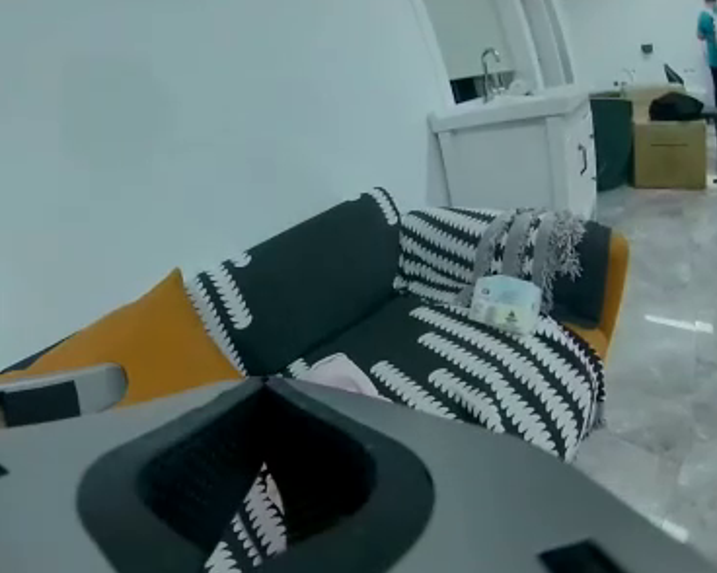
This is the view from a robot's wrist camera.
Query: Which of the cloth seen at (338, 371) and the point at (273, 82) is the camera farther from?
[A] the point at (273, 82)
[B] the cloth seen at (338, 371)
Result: [A] the point at (273, 82)
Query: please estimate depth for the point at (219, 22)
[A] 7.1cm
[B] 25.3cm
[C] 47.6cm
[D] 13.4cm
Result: [C] 47.6cm
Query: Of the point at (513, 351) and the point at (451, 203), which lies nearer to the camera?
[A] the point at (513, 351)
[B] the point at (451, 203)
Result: [A] the point at (513, 351)
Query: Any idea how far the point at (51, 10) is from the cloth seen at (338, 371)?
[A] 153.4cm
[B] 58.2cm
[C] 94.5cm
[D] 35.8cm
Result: [C] 94.5cm
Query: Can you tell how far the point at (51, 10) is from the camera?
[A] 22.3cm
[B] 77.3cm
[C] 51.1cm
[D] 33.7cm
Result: [A] 22.3cm
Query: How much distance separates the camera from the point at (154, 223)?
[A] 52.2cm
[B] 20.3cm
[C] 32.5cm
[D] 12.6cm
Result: [A] 52.2cm
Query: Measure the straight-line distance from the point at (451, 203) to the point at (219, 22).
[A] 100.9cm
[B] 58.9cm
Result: [A] 100.9cm
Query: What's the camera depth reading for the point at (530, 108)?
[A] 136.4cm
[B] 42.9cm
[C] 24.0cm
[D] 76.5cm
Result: [D] 76.5cm
